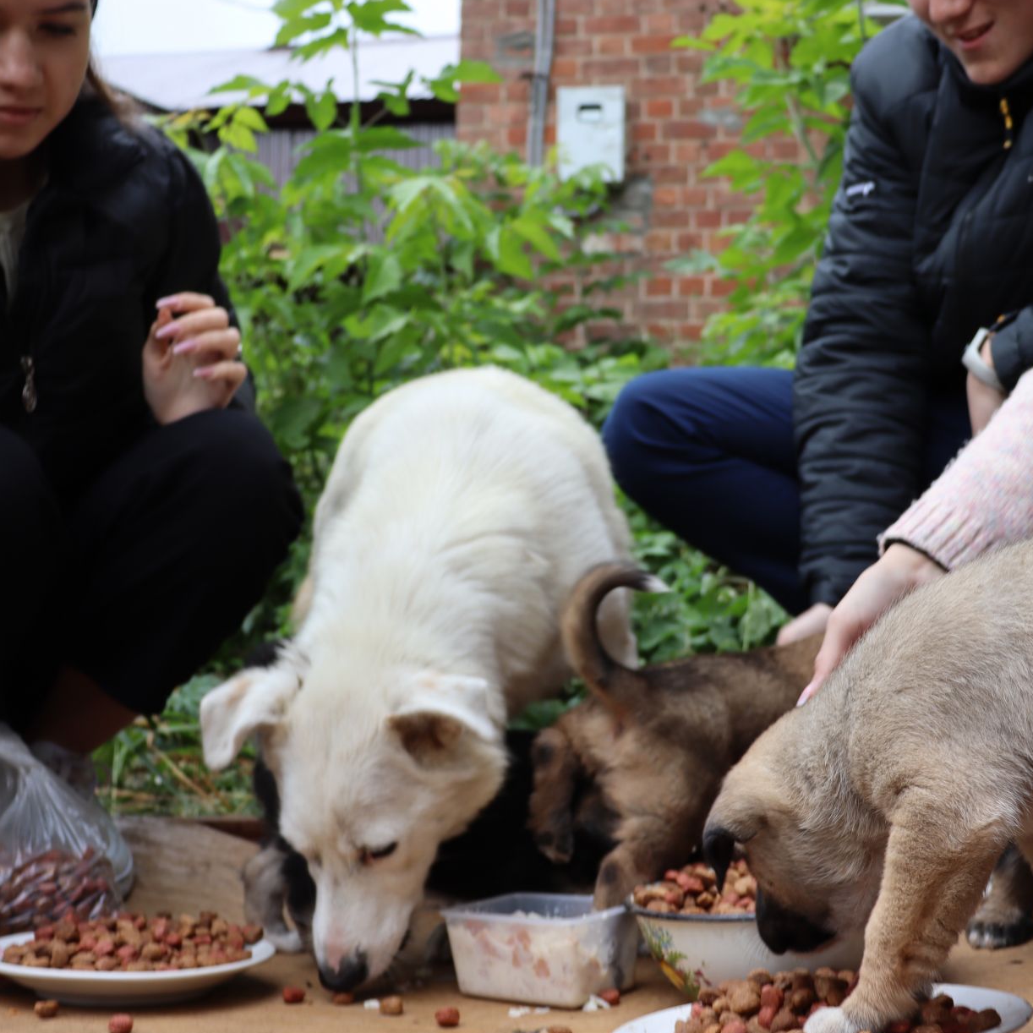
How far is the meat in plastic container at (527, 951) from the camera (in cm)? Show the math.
Edge pixels: (450, 945), (638, 945)
Real size ≈ 37.0 cm
Size in pixels = 638 - 450 = 188 px
Focal length ≈ 1470 px
Depth = focal length · real size / size in pixels = 1470 · 37.0 / 188 = 289.3 cm
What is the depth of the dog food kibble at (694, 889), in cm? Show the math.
Edge pixels: (633, 890), (756, 890)
Real size ≈ 23.4 cm
Size in pixels = 756 - 633 = 123 px
Depth = focal length · real size / size in pixels = 1470 · 23.4 / 123 = 279.7 cm
